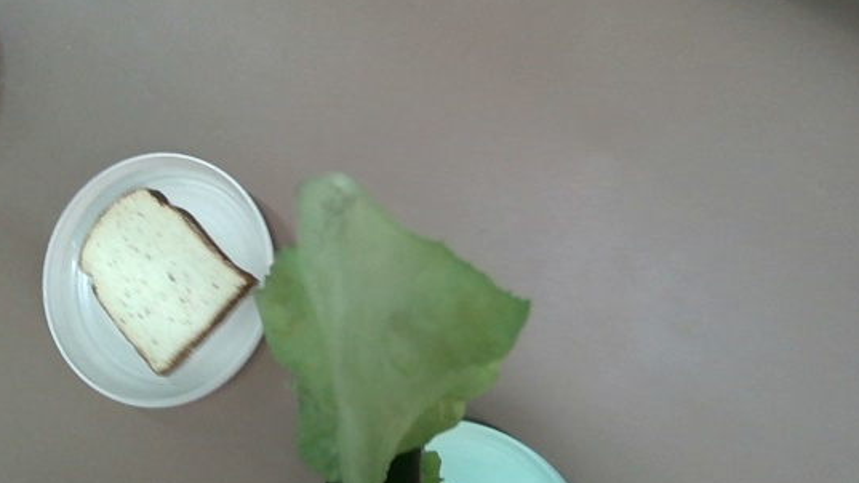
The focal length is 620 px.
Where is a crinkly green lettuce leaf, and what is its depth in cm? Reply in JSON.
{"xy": [389, 328], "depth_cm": 13.9}
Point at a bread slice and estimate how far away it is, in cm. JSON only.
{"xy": [168, 287], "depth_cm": 48.8}
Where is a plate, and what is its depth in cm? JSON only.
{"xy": [93, 344], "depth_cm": 49.7}
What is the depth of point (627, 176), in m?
0.455
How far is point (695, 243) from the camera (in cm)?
44.3
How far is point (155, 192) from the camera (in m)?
0.501
